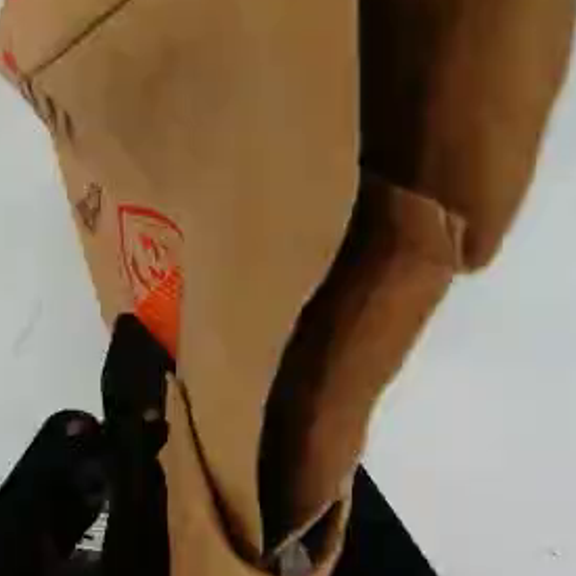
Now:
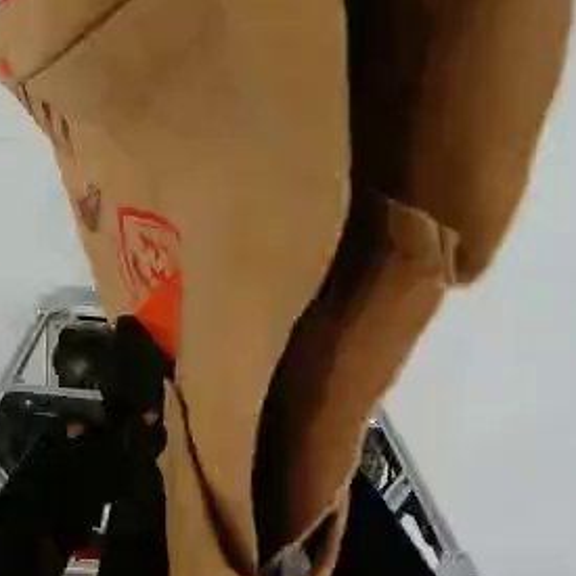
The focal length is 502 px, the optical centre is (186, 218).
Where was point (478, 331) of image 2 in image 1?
[573, 540]
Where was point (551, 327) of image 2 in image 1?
out of view
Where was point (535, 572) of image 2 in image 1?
out of view
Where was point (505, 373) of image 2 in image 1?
out of view
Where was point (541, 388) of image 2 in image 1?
out of view
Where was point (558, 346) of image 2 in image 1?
out of view
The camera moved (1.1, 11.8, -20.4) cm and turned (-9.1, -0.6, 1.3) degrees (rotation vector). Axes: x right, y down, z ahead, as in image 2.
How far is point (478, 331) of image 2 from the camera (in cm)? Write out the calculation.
In image 1: (573, 540)
Lens distortion: too large to triangulate
Depth by eye ≈ 100.3 cm
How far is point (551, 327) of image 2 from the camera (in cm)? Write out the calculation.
In image 1: out of view, so can't triangulate
Depth by eye ≈ 100.2 cm
